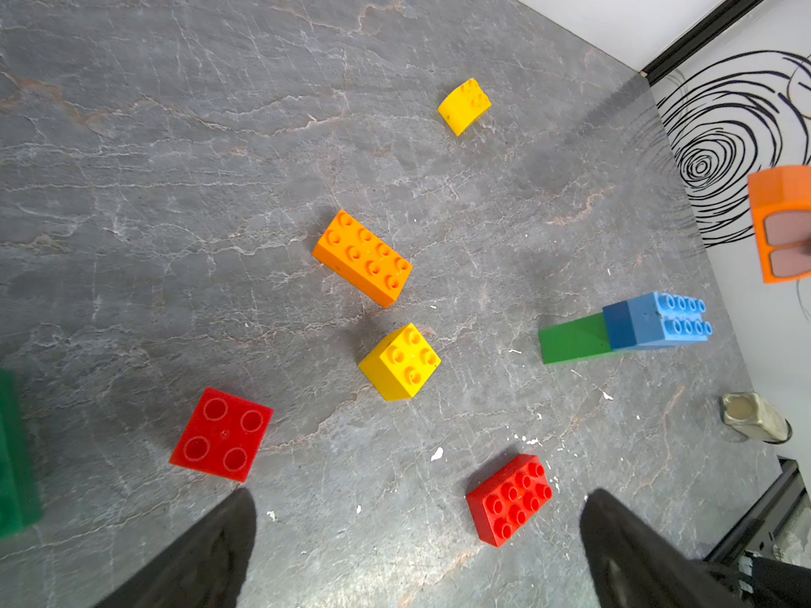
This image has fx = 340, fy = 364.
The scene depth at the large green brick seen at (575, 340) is 11.7 inches.
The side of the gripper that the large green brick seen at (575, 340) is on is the right.
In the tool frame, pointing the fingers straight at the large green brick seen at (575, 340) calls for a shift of 5.3 inches right and 2.7 inches down.
